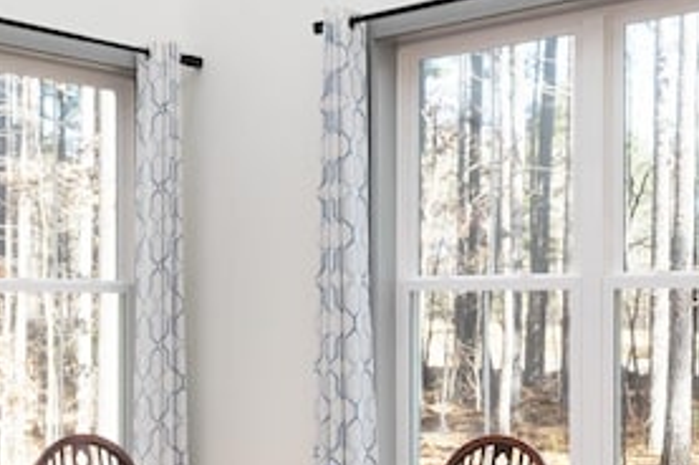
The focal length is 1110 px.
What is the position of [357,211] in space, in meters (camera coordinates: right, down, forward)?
(0.02, -0.07, 3.87)

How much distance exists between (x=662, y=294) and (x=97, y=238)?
221cm

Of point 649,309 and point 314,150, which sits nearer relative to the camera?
point 649,309

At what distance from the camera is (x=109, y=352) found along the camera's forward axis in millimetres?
4445

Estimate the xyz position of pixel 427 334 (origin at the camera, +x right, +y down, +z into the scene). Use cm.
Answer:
(28, 37, 401)

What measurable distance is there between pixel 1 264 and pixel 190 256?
0.80 metres

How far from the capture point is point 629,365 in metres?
3.52

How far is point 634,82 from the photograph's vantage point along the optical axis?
141 inches

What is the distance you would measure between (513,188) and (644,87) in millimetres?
533

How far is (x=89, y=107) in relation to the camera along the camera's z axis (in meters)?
4.47

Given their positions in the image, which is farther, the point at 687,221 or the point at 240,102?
the point at 240,102

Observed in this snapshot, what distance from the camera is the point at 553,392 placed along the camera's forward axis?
3.67m

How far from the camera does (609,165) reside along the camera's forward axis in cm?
360

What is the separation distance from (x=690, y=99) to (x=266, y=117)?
161cm

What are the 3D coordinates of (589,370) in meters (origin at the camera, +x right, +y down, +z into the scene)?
(0.76, 0.44, 3.57)

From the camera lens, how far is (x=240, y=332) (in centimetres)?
436

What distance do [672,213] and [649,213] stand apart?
0.07 meters

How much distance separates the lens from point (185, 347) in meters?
4.36

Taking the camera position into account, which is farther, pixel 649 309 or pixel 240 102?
pixel 240 102

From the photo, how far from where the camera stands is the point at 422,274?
4.05 meters

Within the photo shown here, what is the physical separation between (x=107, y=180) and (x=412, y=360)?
1.47m
